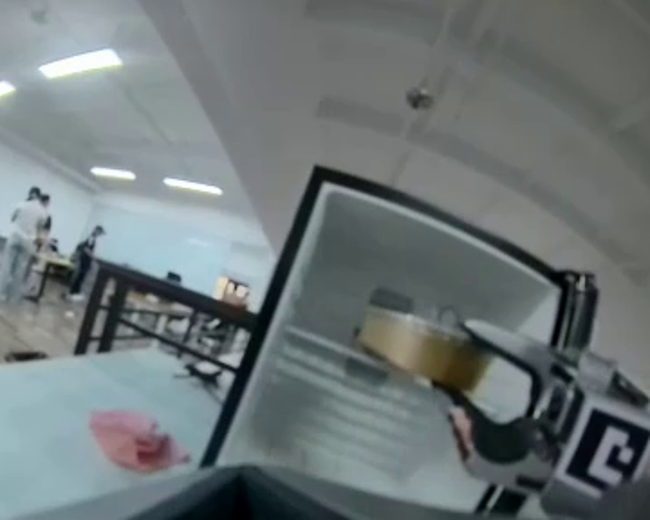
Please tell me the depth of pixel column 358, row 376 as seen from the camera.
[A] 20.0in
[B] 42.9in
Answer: A
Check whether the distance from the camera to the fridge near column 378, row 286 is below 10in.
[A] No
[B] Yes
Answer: A
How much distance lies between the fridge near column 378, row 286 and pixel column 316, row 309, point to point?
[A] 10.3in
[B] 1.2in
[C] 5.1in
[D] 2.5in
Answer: C
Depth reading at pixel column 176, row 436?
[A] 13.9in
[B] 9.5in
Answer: A
